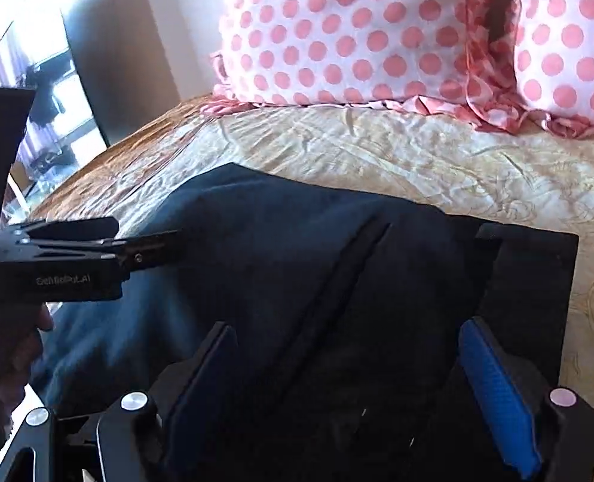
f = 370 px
- Give me the depth of point x=530, y=264. Reply in plain English.
- Estimated at 0.146 metres.
- What's the camera's distance to point x=527, y=260? Reply in plain English.
- The camera is 0.148 metres from point x=527, y=260.
- How much distance separates the camera from point x=540, y=350? Reply in plain English.
- It's about 0.123 metres away.
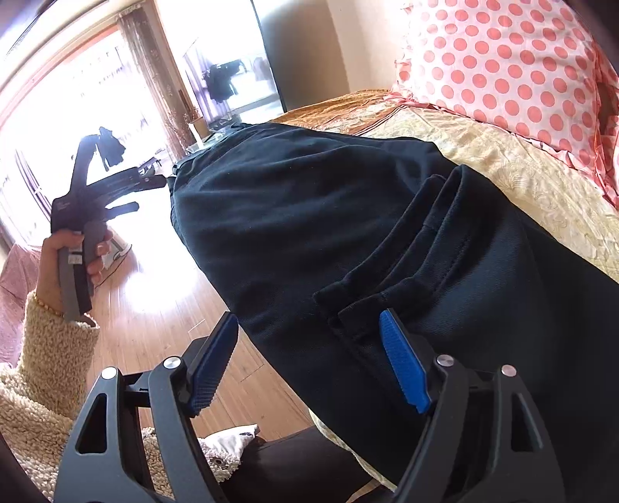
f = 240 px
- Give me the depth of point x=454, y=243. Reply in plain English.
- Estimated at 0.118 metres.
- What's the camera's distance to point x=382, y=270? Reply in plain English.
- The camera is 0.149 metres from point x=382, y=270.
- How much distance separates the camera from point x=267, y=321? Reply in plain English.
- It's about 0.146 metres away.
